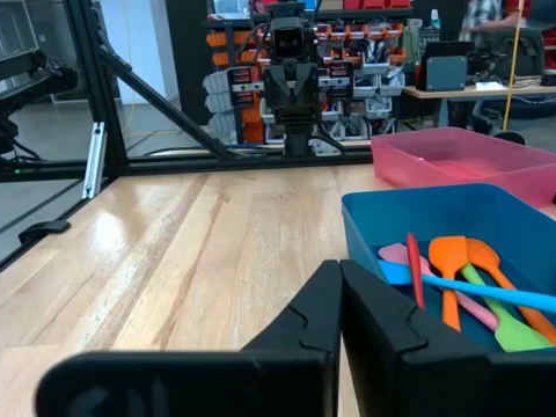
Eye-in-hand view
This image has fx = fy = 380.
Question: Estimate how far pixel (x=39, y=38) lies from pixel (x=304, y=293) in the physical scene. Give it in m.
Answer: 5.21 m

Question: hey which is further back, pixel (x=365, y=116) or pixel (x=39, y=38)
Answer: pixel (x=39, y=38)

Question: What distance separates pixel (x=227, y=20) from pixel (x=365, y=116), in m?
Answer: 1.10 m

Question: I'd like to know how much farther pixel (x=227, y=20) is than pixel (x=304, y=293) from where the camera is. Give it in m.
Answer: 2.40 m

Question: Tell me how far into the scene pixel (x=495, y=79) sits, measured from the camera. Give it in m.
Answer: 2.31 m

